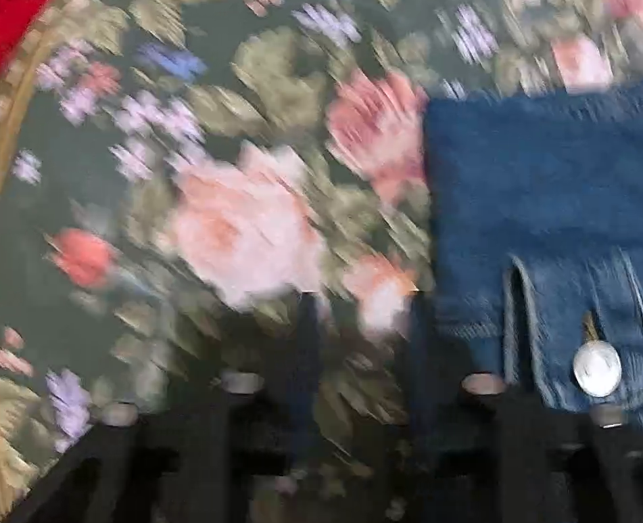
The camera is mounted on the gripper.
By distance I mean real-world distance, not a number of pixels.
Please give distance of the point at (x=602, y=278) from the point at (x=151, y=430).
0.149 meters
Which of the point at (x=261, y=93) and the point at (x=280, y=444) is the camera farther from?
the point at (x=261, y=93)
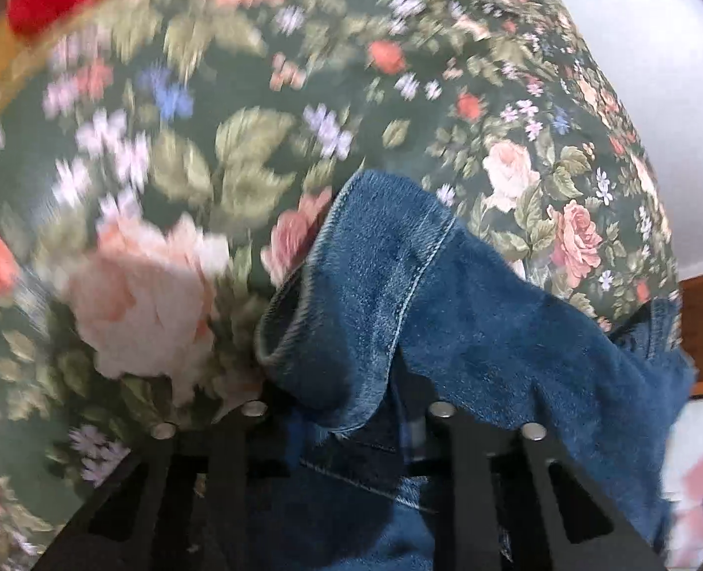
Please give distance of the point at (x=144, y=371) from the point at (x=459, y=249).
0.132 meters
Which of the point at (x=563, y=222) and the point at (x=367, y=223) is the camera farther from?
the point at (x=563, y=222)
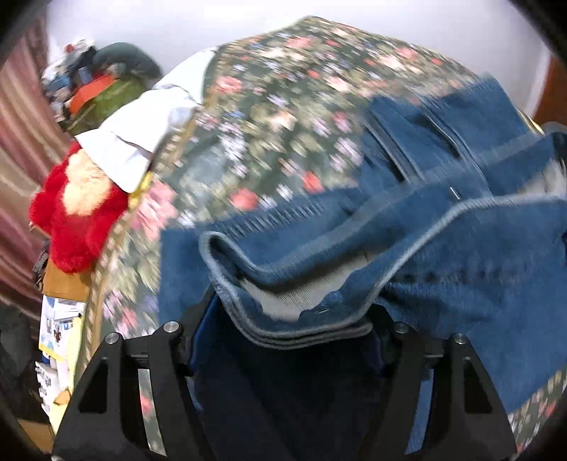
Please give distance of the point at (x=203, y=99) from the point at (x=369, y=134).
0.306 meters
Which of the point at (x=138, y=232) and the point at (x=203, y=99) is the camera farther from?
the point at (x=203, y=99)
